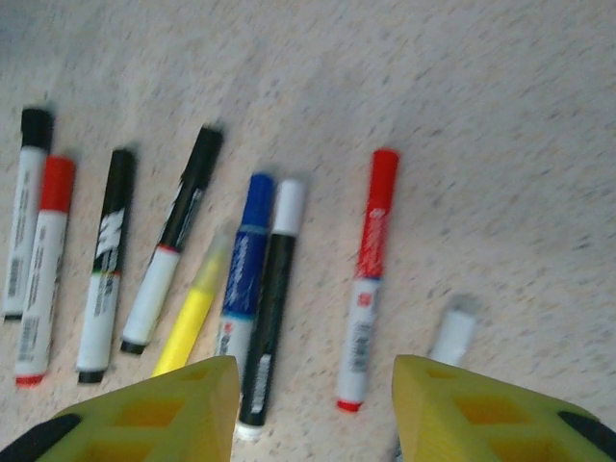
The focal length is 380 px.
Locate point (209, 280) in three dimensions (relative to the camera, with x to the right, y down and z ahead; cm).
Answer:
(-5.8, 2.7, 22.0)

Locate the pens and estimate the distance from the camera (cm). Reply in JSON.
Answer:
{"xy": [252, 252], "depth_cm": 21.2}

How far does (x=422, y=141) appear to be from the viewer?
227 millimetres

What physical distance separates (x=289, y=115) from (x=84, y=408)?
0.209 meters

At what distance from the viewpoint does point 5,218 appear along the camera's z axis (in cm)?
25.9

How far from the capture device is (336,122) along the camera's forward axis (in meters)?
0.237

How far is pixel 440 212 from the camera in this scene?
0.719 feet

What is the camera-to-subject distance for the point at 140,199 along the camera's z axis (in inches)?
9.72

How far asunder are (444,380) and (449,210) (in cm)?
16.0

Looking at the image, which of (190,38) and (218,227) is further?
(190,38)

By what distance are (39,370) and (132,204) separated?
11.4cm

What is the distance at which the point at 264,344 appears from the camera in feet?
0.676

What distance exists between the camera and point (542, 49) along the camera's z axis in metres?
0.227

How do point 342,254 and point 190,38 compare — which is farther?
point 190,38

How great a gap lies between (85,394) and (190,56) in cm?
23.1

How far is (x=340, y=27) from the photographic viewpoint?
248 mm

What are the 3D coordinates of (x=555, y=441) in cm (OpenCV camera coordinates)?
(3.7, 3.1, 5.6)
